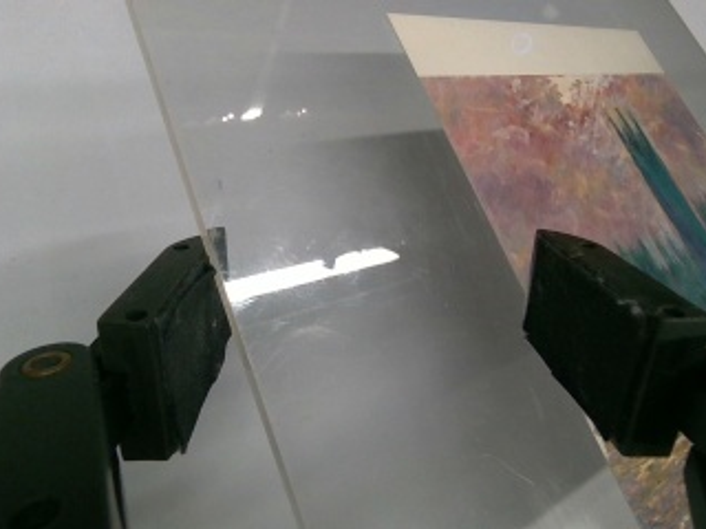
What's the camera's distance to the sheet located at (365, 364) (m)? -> Around 0.144m.
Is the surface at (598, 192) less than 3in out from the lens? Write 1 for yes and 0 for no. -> 0
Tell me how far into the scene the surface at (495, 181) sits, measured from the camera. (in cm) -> Around 12.0cm.
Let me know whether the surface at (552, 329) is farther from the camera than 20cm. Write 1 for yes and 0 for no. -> 0
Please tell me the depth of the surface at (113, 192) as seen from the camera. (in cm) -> Around 12.9cm.
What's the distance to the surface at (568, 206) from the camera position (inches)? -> Around 5.1in.
